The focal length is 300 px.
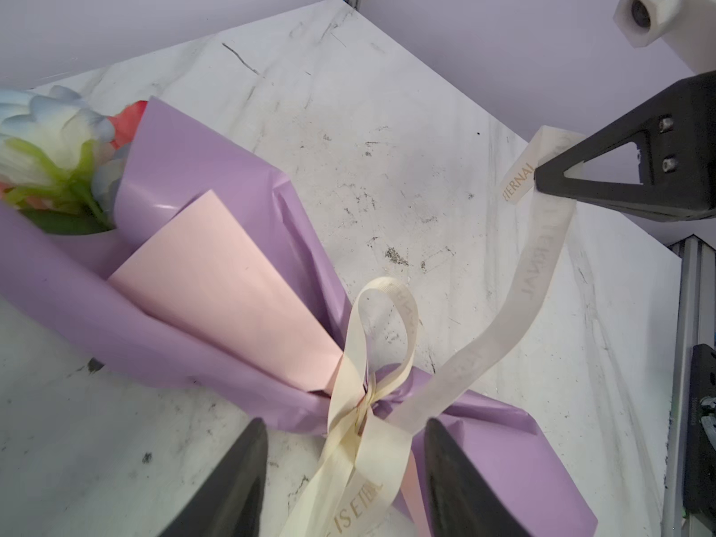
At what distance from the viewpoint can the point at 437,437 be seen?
0.091m

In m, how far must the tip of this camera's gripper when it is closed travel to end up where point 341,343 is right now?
0.106

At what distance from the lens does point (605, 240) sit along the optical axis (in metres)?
0.444

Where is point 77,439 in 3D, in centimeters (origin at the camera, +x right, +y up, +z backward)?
(-18.4, -10.5, -19.5)

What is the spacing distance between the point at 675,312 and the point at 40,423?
66.4 cm

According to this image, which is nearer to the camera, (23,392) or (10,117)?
(10,117)

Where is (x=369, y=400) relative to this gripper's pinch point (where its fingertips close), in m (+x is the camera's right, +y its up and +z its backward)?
(0.011, -0.031, -0.105)

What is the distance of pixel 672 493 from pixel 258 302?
416 mm

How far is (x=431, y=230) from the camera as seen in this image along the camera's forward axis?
14.21 inches

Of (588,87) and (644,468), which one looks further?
(588,87)

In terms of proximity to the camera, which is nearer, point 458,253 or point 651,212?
point 651,212

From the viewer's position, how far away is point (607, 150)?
7.48 inches

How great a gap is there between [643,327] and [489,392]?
0.818 ft

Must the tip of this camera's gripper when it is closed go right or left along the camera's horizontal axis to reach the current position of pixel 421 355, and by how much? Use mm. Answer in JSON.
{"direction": "right", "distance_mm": 62}

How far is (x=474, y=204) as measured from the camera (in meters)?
0.402

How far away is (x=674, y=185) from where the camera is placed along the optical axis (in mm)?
168

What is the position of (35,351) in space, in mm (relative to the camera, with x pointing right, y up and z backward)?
(-228, -54, -207)

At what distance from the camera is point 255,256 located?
5.98 inches

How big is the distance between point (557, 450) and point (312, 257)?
27.8 centimetres

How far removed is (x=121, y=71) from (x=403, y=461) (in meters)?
0.461

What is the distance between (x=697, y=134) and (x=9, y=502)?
427 mm

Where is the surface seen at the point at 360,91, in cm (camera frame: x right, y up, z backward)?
(0.2, 24.3, -44.3)

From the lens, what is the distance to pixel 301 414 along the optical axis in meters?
0.186

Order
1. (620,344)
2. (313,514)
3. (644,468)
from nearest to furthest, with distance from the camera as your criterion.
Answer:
1. (313,514)
2. (644,468)
3. (620,344)

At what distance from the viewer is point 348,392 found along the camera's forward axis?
0.190m

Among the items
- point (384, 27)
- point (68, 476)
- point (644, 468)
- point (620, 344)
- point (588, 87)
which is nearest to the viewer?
point (68, 476)

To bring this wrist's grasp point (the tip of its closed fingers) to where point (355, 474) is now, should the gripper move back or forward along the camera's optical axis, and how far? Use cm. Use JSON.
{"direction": "forward", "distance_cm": 7.2}
